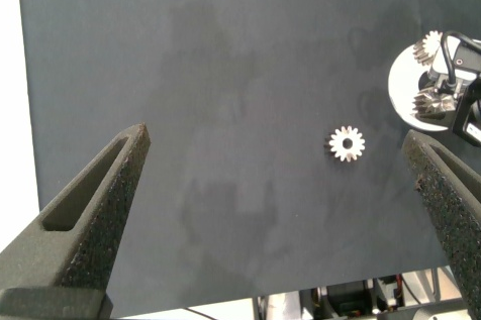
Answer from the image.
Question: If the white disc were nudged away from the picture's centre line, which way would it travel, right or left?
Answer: right

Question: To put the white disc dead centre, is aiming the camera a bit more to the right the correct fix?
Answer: yes

